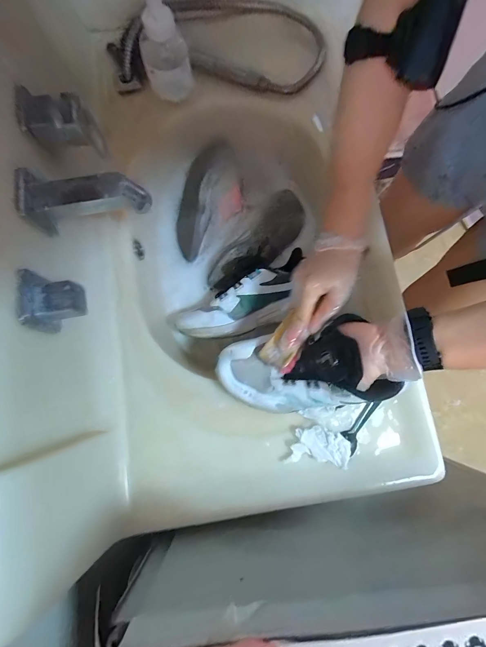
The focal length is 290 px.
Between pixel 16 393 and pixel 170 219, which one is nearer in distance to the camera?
pixel 16 393

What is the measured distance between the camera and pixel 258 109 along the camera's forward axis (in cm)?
51.6

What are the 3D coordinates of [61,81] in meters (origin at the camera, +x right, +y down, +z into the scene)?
(-0.321, -0.430, 0.522)

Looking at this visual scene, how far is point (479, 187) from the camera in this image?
15.95 inches

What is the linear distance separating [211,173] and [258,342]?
33.9 cm

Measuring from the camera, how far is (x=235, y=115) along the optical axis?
20.31 inches

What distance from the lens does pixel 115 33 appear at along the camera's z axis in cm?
52.4

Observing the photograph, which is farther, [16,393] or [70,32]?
[70,32]

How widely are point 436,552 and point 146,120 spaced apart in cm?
67.7

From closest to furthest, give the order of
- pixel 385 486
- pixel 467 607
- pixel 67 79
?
pixel 467 607
pixel 385 486
pixel 67 79

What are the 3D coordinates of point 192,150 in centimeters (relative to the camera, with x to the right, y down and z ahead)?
(-9.2, -31.5, 53.4)

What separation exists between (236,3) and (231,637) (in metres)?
0.836

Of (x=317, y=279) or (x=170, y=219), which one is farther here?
(x=170, y=219)

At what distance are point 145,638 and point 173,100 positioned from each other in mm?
665

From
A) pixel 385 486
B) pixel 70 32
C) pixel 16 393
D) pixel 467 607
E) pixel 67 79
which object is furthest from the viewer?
pixel 67 79

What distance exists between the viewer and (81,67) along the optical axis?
50.4 cm

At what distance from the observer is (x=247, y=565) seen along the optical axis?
0.305 m

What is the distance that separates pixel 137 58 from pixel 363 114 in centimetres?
40.9

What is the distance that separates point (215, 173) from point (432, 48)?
35.7cm

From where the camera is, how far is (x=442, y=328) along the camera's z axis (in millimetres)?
292

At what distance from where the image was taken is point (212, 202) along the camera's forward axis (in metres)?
0.537

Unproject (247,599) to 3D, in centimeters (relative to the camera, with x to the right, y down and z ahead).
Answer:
(0.4, 23.9, 25.5)

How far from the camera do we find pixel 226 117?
1.688 feet
